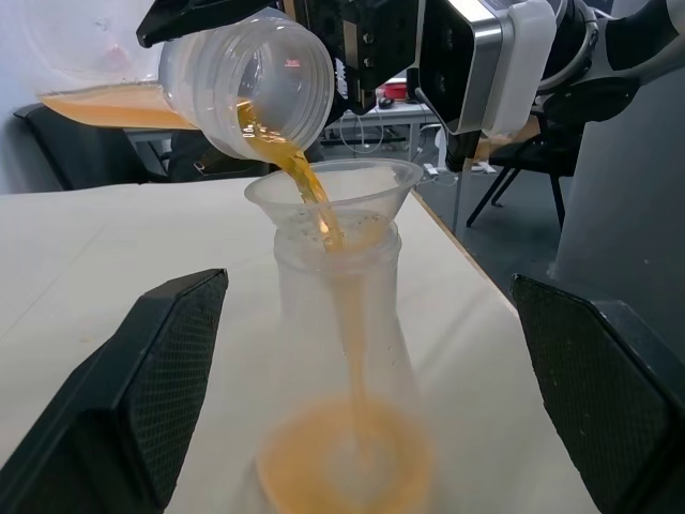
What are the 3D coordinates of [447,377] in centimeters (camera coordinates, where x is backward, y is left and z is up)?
(-29.1, -7.5, -8.4)

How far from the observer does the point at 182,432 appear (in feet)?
0.237

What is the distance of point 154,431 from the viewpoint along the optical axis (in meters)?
0.064

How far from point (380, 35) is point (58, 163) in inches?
42.46

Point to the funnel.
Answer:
(334, 193)

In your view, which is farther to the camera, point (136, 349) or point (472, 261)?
point (472, 261)

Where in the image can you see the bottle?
[340,354]

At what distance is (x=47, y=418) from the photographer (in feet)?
0.185

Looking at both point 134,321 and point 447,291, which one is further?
point 447,291

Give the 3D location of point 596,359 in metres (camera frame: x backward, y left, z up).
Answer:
(-0.069, -0.043, -0.017)

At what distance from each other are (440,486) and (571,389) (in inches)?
6.83

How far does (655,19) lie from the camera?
0.868 ft

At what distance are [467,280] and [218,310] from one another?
353 mm

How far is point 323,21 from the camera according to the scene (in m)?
0.166

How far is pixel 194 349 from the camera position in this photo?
78mm

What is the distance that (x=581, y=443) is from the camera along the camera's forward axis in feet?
0.239

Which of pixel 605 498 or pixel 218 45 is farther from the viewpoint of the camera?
pixel 218 45

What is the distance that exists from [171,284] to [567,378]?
8.0 cm

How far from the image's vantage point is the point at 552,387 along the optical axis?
0.268ft
